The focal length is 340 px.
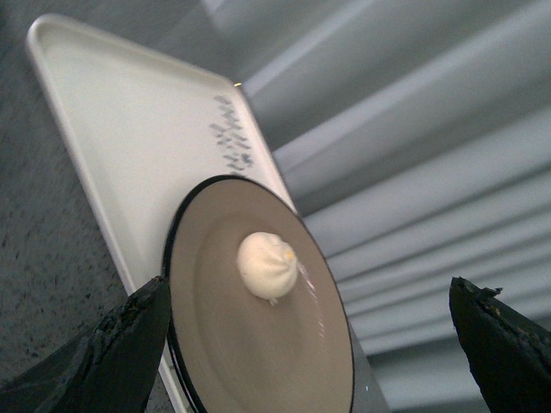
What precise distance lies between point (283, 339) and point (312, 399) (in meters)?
0.052

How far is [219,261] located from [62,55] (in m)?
0.195

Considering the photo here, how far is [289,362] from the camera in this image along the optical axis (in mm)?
287

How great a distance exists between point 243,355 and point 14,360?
0.455 feet

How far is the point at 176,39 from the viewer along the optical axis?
0.433 metres

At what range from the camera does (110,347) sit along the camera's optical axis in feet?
0.232

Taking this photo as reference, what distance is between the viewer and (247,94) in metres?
0.494

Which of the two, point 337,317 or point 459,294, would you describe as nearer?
point 459,294

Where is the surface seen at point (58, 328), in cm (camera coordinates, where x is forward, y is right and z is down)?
(18.1, -11.6, 6.3)

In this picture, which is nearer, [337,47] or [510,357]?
[510,357]

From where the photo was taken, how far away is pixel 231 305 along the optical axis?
10.25 inches

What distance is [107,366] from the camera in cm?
7.0

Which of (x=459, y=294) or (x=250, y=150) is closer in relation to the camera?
(x=459, y=294)

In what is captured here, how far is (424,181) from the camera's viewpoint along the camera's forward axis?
407mm

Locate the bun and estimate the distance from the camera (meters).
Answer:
(268, 266), 0.275 meters

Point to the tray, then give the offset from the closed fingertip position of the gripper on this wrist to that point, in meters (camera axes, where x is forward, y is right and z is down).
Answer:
(130, 129), offset (0.187, -0.130, -0.091)

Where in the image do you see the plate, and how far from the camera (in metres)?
(225, 336), 0.242 metres

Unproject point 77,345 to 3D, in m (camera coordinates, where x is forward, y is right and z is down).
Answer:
(0.070, -0.041, 0.028)

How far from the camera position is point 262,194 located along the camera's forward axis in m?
0.329

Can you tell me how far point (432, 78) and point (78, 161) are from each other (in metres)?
0.366
